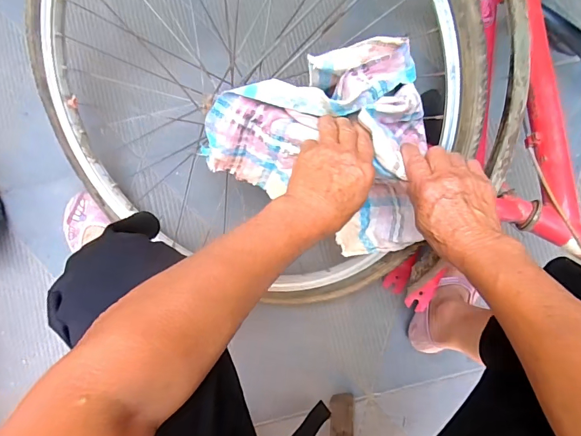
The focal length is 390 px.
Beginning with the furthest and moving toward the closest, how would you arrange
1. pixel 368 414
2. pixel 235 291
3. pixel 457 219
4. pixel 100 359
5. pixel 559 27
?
pixel 368 414 → pixel 559 27 → pixel 457 219 → pixel 235 291 → pixel 100 359

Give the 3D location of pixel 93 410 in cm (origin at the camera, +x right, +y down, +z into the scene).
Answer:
(-9.8, 9.7, 20.6)

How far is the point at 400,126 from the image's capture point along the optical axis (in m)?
0.450

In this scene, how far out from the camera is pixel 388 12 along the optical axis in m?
0.655

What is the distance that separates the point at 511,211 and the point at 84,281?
42.6 centimetres

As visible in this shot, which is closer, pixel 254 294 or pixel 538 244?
pixel 254 294

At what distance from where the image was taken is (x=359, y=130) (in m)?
0.412

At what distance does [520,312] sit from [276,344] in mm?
449

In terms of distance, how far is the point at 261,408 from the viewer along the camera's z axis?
2.142 ft

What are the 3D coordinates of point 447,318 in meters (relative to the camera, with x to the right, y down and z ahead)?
(0.228, 0.145, 0.549)

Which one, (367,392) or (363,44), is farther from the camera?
(367,392)

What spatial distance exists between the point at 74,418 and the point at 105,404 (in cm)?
1.6

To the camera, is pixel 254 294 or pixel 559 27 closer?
pixel 254 294

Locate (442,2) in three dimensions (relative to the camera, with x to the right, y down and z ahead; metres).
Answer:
(0.154, -0.217, 0.384)

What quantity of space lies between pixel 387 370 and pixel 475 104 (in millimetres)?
468

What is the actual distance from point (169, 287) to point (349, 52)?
30.5 cm

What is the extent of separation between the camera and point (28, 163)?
2.438ft

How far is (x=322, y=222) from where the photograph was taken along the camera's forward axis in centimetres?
34.3

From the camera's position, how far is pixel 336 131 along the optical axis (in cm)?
40.4

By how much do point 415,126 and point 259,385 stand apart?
1.565ft

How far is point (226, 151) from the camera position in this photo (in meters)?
0.498

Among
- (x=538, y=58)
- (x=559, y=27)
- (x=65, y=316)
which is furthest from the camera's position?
(x=559, y=27)

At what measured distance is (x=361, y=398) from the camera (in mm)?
670
